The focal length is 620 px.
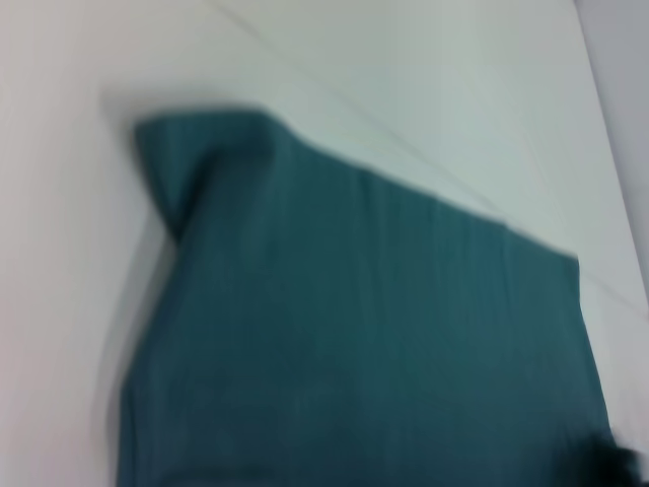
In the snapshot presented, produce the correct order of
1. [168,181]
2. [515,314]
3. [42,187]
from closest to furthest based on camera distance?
1. [42,187]
2. [168,181]
3. [515,314]

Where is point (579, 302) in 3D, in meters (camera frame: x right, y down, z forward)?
(0.268, 0.057, 0.638)

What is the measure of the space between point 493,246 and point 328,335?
0.806 ft

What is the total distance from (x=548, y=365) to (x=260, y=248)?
1.089 feet

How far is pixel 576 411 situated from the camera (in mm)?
545

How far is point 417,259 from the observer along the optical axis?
1.382ft

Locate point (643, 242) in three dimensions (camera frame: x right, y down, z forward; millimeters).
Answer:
(466, -6, 892)

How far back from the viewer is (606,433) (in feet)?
1.908

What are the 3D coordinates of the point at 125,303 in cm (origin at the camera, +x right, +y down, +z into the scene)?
(-7.6, 2.3, 24.7)

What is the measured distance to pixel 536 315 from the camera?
1.792 ft

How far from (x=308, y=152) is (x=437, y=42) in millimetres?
268

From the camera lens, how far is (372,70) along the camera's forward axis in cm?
45.9

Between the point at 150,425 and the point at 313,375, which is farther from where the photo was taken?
the point at 313,375

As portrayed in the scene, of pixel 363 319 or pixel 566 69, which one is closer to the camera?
pixel 363 319

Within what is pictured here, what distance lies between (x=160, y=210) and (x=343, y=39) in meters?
0.229

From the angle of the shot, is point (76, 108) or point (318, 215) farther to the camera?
point (318, 215)

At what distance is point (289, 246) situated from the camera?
326 millimetres

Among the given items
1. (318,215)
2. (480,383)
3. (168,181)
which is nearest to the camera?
(168,181)

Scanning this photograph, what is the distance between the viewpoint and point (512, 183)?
606 mm

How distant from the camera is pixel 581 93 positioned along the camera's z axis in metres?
0.920

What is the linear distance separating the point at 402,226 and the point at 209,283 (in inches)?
7.19

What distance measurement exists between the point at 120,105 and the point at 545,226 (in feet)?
1.591

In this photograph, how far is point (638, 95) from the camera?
95.0 centimetres
